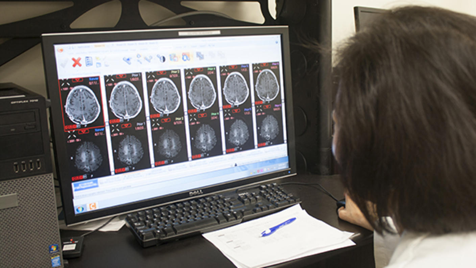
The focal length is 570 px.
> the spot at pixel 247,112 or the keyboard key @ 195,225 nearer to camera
Going with the keyboard key @ 195,225.
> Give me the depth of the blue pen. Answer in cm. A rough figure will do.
The blue pen sits about 121 cm away.
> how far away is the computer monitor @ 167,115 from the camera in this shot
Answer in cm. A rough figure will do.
Roughly 127 cm.
